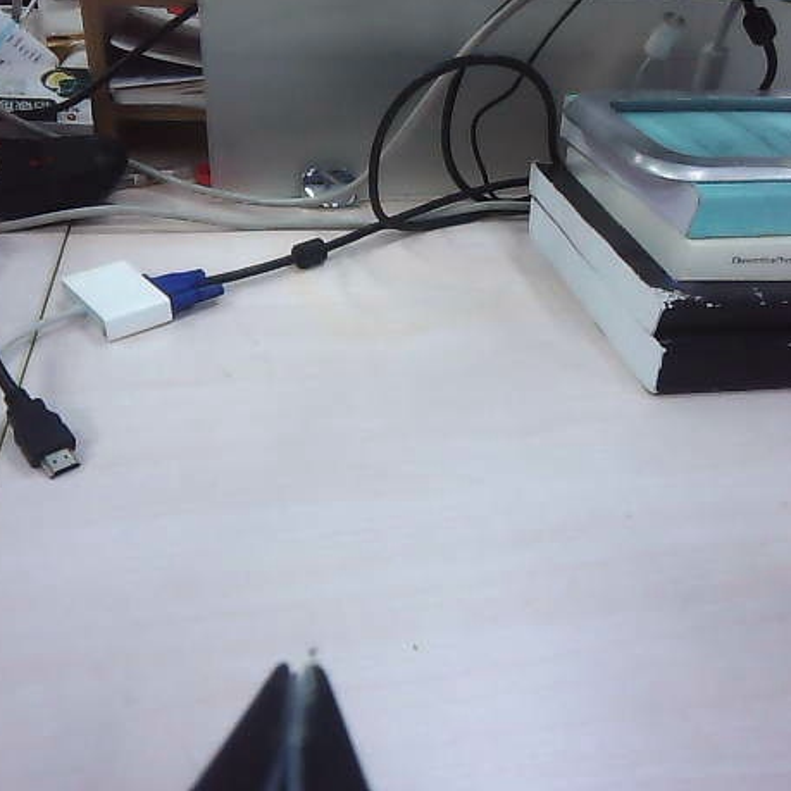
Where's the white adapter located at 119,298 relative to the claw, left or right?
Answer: left
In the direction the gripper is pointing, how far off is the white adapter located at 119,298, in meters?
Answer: ~0.322 m
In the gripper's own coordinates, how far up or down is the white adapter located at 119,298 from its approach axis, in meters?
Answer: down: 0.086 m
